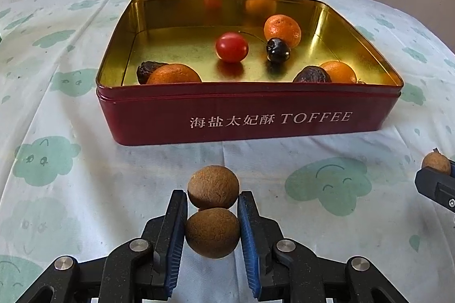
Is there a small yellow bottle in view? no
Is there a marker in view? no
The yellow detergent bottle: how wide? not in view
